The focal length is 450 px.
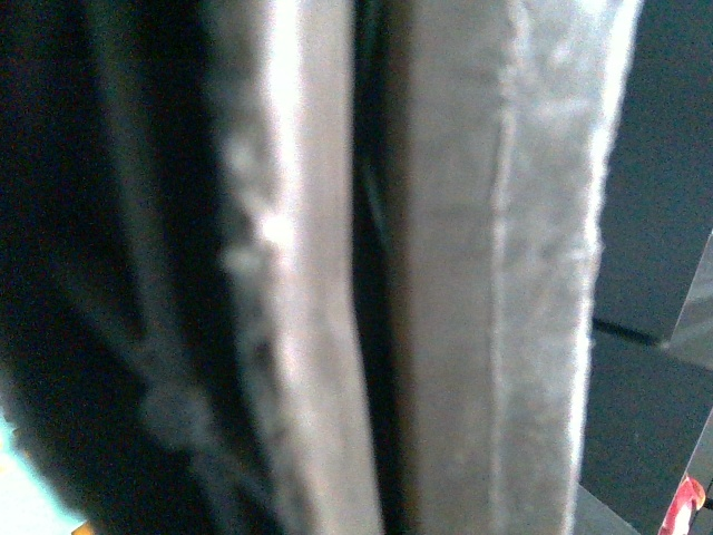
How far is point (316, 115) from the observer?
0.062 m

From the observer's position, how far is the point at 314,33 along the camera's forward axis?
0.059 m

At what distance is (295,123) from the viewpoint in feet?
0.201

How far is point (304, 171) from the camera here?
6.4 cm
